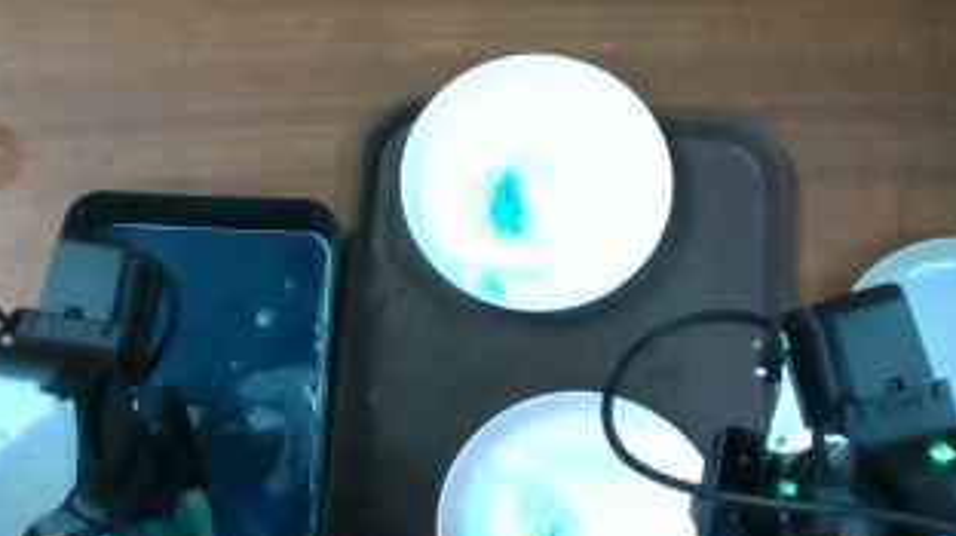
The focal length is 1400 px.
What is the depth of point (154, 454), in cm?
79.0
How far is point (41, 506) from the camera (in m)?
0.60
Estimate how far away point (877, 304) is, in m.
0.64
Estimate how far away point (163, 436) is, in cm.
80.8
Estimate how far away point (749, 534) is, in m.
0.74
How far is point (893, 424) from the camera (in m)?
0.64
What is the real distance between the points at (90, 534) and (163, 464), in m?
0.06
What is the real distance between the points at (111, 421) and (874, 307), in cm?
35.5
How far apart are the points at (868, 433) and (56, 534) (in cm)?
44.4
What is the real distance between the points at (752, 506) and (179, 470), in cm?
32.0
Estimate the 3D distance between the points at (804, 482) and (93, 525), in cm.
39.1
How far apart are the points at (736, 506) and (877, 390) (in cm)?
13.0
